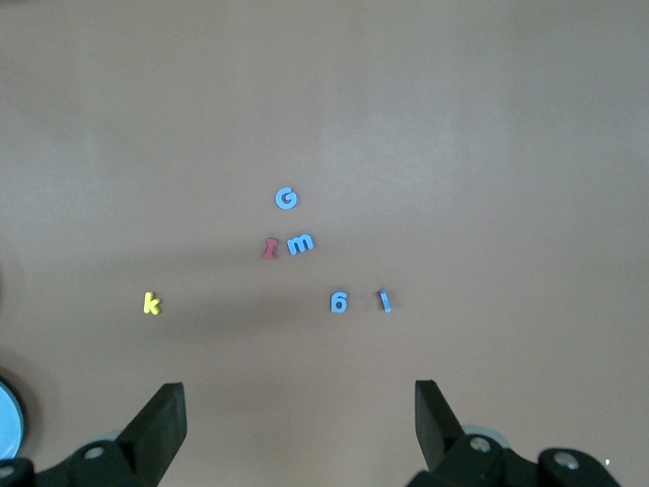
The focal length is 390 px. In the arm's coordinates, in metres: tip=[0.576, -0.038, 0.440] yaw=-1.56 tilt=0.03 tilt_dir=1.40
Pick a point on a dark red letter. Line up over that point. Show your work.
Dark red letter: pixel (269, 248)
Spot straight below the gripper: (326, 252)
Gap right in the image ≈ -0.087 m
Gap up in the image ≈ 0.008 m
Image right, in the arm's axes = (cos(yaw), sin(yaw)) = (cos(-1.56), sin(-1.56)) = (0.011, -1.000)
Image up, in the arm's axes = (-sin(yaw), cos(yaw)) = (1.000, 0.011)
Move = gap right * image right + gap up * image up = -0.087 * (0.011, -1.000) + 0.008 * (1.000, 0.011) = (0.007, 0.087) m
New position = tip + move = (0.576, -0.038) + (0.007, 0.087) = (0.583, 0.049) m
Distance to move = sqrt(0.007^2 + 0.087^2) = 0.087 m
Lined up already (within 0.02 m)? 0.087 >= 0.02, so no
